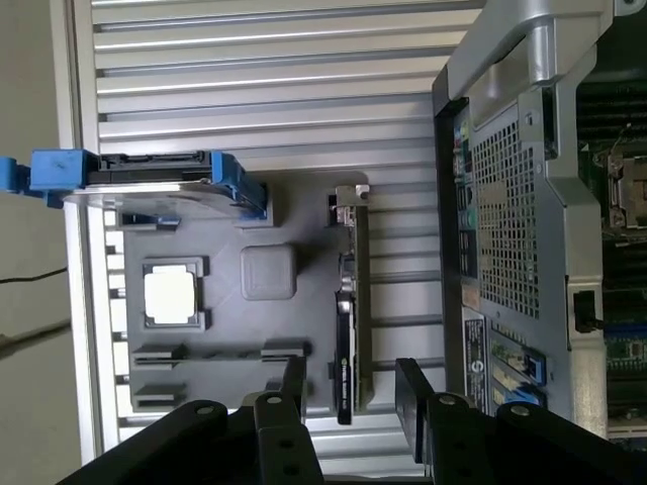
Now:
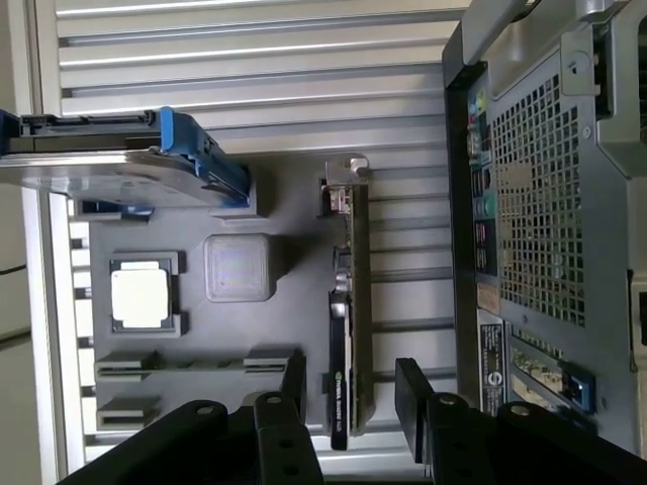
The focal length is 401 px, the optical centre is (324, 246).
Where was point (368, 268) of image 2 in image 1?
[368, 271]
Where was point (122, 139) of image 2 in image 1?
[180, 173]
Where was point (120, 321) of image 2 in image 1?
[152, 318]
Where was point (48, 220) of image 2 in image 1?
[86, 229]
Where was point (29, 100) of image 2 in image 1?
[71, 125]
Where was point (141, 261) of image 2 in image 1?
[170, 265]
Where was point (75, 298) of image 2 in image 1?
[110, 297]
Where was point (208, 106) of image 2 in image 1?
[227, 129]
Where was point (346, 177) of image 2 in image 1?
[352, 199]
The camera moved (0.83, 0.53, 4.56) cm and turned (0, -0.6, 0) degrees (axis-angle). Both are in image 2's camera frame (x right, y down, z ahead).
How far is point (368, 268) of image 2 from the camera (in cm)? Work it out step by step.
Match in image 1: (368, 271)
Lens distortion: small
Corrected for the turn = (368, 271) rotated by (0, 0.6, 0) degrees = (372, 271)
Disparity in x = 372 - 368 = 4 px, too small to triangulate
Estimated depth ≈ 30.4 cm
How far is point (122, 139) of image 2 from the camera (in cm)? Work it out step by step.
Match in image 1: (180, 173)
Lens distortion: small
Corrected for the turn = (180, 173) rotated by (0, 0.6, 0) degrees = (185, 173)
Disparity in x = 185 - 122 = 63 px
Pixels from centre = 185 - 324 = -139 px
Depth = (focal length * move right - pixels from centre * move ahead) / disparity = (401 * 0.83 - (-139) * 4.56) / 63 = (332.83 - (-633.84)) / 63 = 966.67 / 63 = 15.3 cm
